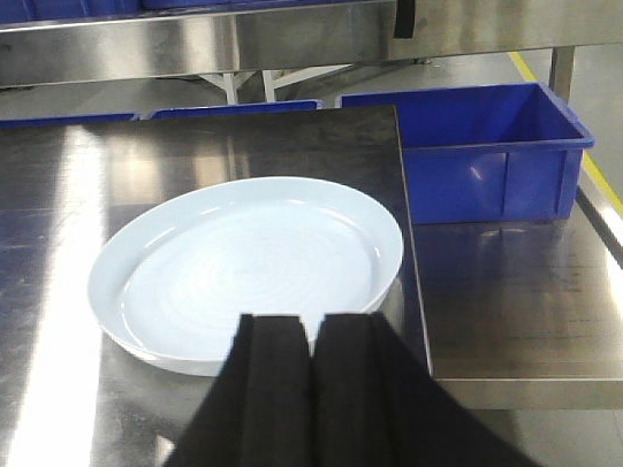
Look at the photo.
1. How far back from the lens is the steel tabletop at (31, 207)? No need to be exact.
Close to 46 centimetres.
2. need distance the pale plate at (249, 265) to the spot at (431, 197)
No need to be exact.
Just about 78 centimetres.
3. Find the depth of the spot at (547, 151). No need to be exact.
101 centimetres, roughly.
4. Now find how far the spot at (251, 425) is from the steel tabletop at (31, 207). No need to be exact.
Estimated: 43 centimetres.
